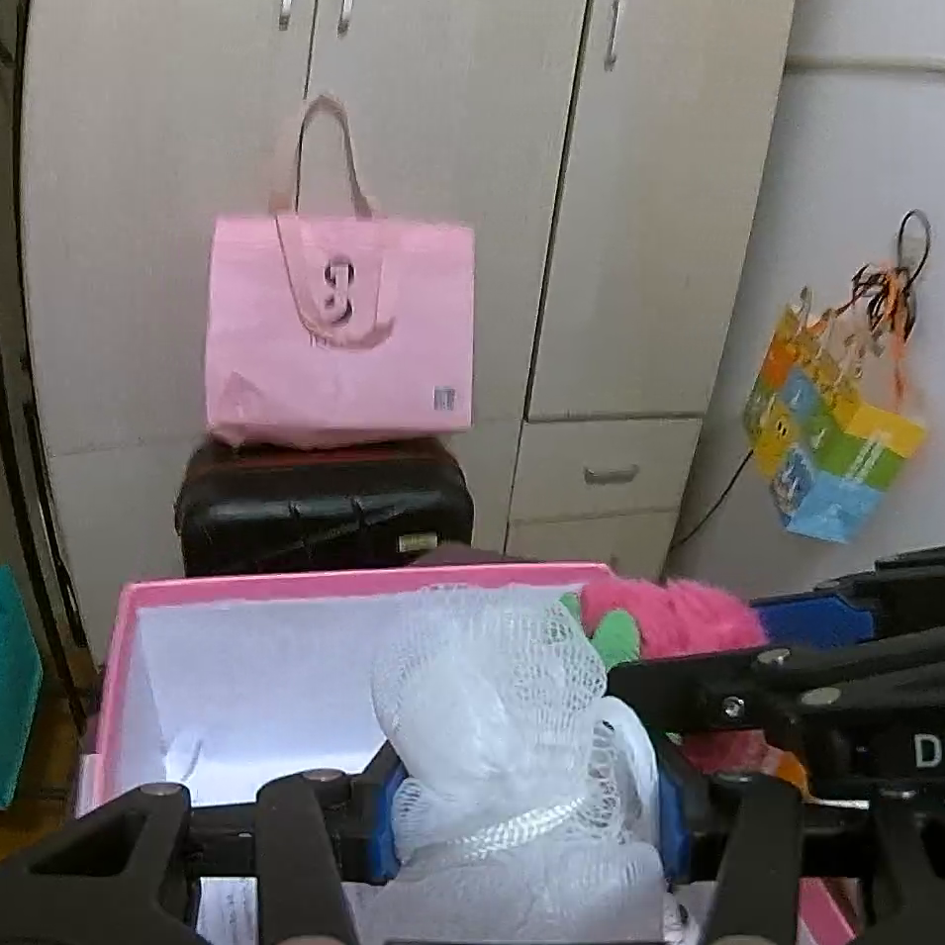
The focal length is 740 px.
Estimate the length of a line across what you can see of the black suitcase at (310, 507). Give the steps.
Real span ≈ 35.1 cm
Endpoints: (175, 508), (472, 506)
Span in the image = √((472 − 175)² + (508 − 506)²) = 297 px
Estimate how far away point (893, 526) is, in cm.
86.1
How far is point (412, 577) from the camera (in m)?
0.293
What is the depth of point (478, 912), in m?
0.099
